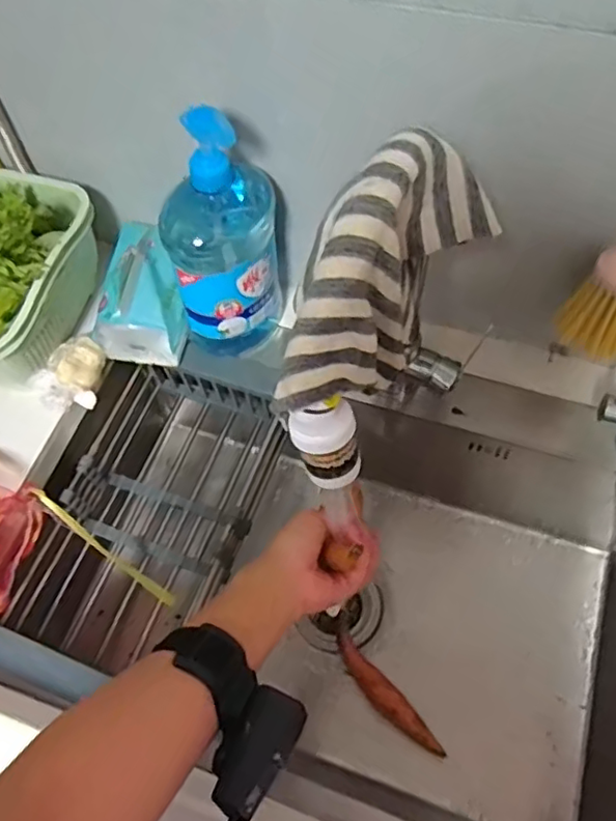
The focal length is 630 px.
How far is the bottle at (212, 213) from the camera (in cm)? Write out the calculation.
Edges: (211, 106), (222, 351)
True size: about 24.1 cm
Apparent size = sqrt((222 - 211)^2 + (351 - 106)^2) = 245 px
Depth = focal length * true size / apparent size = 630 * 24.1 / 245 = 62.0 cm
